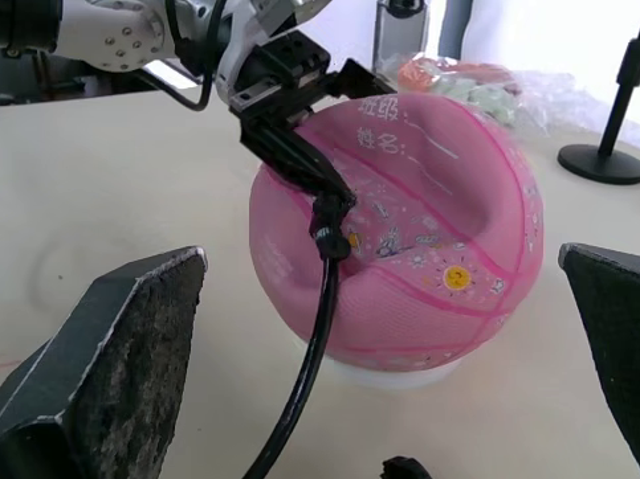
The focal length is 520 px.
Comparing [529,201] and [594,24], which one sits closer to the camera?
[529,201]

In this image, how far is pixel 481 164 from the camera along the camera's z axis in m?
0.27

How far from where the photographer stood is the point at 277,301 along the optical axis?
274 mm

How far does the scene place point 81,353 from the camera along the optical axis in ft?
0.21

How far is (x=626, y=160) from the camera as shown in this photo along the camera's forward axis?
1.934 feet

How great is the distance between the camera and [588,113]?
0.69 meters

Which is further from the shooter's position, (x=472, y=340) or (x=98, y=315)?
(x=472, y=340)

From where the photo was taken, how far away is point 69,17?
30.1 centimetres

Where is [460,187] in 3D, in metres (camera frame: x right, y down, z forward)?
(0.077, -0.029, 0.280)

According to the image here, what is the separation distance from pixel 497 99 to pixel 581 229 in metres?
0.25

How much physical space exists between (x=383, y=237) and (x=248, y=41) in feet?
0.45

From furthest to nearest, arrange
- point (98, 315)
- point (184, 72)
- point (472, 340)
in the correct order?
point (184, 72) → point (472, 340) → point (98, 315)

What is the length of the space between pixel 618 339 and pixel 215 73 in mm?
288

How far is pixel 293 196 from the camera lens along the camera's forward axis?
0.986 feet

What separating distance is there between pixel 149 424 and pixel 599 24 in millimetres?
907

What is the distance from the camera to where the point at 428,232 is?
289 millimetres

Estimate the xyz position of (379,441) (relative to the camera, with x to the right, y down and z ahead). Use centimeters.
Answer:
(3.1, 10.5, 26.9)

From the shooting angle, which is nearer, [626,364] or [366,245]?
[626,364]

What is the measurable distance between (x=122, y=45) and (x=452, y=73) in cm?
52.1

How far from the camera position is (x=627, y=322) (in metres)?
0.08

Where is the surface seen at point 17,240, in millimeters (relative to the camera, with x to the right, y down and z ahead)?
(-244, 0, 421)

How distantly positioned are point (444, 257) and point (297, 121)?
0.437 feet

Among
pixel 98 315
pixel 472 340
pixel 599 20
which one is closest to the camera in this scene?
pixel 98 315
